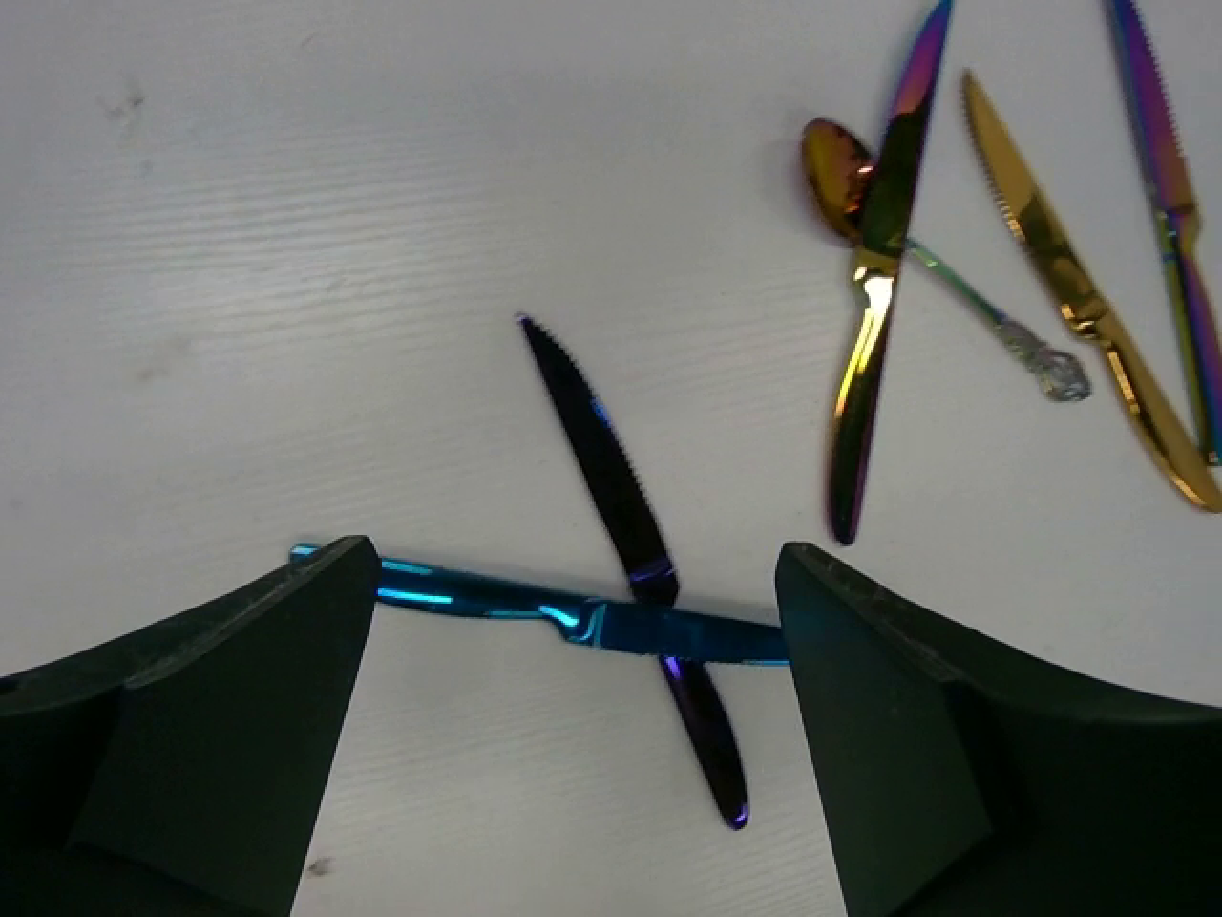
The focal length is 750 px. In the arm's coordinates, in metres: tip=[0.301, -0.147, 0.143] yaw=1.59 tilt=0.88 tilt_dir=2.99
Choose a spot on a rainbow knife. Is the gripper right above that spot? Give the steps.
Rainbow knife: pixel (1177, 218)
Going straight down, the gripper lands at: (520, 510)
Offset right in the picture ≈ 0.273 m
Offset up in the picture ≈ 0.119 m
Picture right, in the arm's axes = (cos(yaw), sin(yaw)) = (cos(1.59), sin(1.59)) = (-0.019, 1.000)
Picture up, in the arm's axes = (-sin(yaw), cos(yaw)) = (-1.000, -0.019)
Move = offset right × picture right + offset up × picture up = 0.273 × (-0.019, 1.000) + 0.119 × (-1.000, -0.019) = (-0.124, 0.271) m
Target = tip + move = (0.301, -0.147) + (-0.124, 0.271) = (0.177, 0.124) m
Distance to move = √((-0.124)² + 0.271²) = 0.298 m
Lined up (within 0.02 m)? 0.298 ≥ 0.02, so no
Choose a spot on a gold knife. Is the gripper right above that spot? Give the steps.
Gold knife: pixel (1028, 214)
Going straight down, the gripper lands at: (520, 510)
Offset right in the picture ≈ 0.203 m
Offset up in the picture ≈ 0.116 m
Picture right, in the arm's axes = (cos(yaw), sin(yaw)) = (cos(1.59), sin(1.59)) = (-0.019, 1.000)
Picture up, in the arm's axes = (-sin(yaw), cos(yaw)) = (-1.000, -0.019)
Move = offset right × picture right + offset up × picture up = 0.203 × (-0.019, 1.000) + 0.116 × (-1.000, -0.019) = (-0.120, 0.201) m
Target = tip + move = (0.301, -0.147) + (-0.120, 0.201) = (0.181, 0.054) m
Distance to move = √((-0.120)² + 0.201²) = 0.234 m
Lined up (within 0.02 m)? 0.234 ≥ 0.02, so no
